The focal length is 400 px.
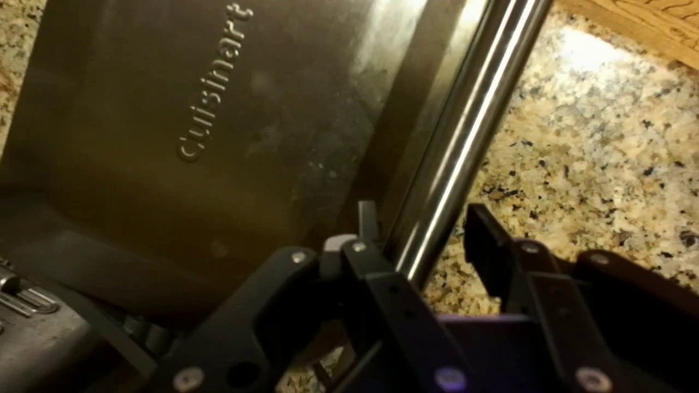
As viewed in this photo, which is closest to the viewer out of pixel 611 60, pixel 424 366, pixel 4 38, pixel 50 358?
pixel 424 366

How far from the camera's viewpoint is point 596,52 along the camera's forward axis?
323 millimetres

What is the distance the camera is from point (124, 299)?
0.22 meters

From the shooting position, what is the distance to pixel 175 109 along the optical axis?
0.20 meters

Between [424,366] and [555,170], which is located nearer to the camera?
[424,366]

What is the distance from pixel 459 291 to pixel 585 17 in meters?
0.25

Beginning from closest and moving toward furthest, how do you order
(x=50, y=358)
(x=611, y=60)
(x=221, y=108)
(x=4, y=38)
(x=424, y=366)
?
1. (x=424, y=366)
2. (x=221, y=108)
3. (x=50, y=358)
4. (x=611, y=60)
5. (x=4, y=38)

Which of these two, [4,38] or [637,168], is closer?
[637,168]

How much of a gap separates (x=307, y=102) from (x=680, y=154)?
312 millimetres

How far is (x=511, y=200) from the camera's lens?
1.112ft

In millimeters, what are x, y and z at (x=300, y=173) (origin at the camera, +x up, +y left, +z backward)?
(12, 27, -206)

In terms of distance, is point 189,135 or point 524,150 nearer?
point 189,135

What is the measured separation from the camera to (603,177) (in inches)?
12.98

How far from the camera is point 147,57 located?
0.20m

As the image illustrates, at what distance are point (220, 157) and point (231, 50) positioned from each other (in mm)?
54

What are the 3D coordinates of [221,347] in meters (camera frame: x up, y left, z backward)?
(-0.032, 0.028, -0.085)

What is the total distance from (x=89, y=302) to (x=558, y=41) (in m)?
0.38

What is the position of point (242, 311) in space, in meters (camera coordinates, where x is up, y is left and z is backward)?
(-0.028, 0.027, -0.097)

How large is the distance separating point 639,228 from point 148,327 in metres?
0.37

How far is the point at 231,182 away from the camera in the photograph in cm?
20.9

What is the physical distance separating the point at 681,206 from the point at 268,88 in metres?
0.34

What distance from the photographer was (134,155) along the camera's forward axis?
0.21m

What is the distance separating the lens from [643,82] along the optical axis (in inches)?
12.64
